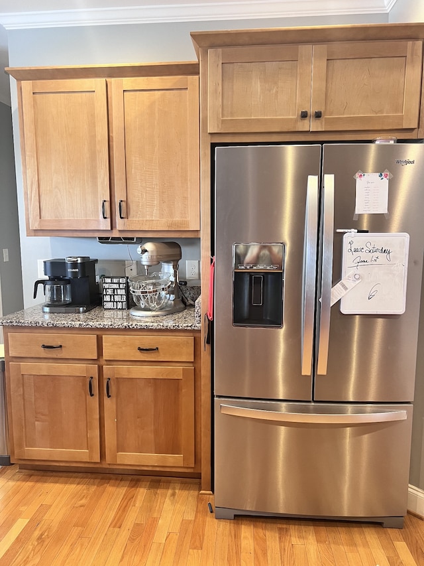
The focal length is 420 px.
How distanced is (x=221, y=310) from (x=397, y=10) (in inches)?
77.4

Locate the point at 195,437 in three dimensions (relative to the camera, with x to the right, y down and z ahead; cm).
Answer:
(-9, 84, 227)

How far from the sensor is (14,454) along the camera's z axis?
7.81 ft

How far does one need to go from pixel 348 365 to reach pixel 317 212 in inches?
28.1

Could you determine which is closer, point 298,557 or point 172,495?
point 298,557

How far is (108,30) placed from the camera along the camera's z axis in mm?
2627

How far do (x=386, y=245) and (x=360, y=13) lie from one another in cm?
159

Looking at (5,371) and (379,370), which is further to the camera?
(5,371)

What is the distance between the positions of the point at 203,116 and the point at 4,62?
2161mm

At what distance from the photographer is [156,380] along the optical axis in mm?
2248

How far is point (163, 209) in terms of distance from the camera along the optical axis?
242cm

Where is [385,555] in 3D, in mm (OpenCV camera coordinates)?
(763, 1198, 1832)

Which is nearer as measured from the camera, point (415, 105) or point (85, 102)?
point (415, 105)

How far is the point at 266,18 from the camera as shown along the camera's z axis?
99.3 inches

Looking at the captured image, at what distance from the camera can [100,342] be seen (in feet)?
7.43

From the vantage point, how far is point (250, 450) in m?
2.00

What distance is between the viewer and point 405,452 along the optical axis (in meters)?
1.94

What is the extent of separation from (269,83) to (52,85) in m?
1.30

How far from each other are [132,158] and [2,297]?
222 cm

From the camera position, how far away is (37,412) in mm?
2336

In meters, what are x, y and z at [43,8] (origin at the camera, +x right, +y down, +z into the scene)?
(-1.03, -1.67, 2.54)
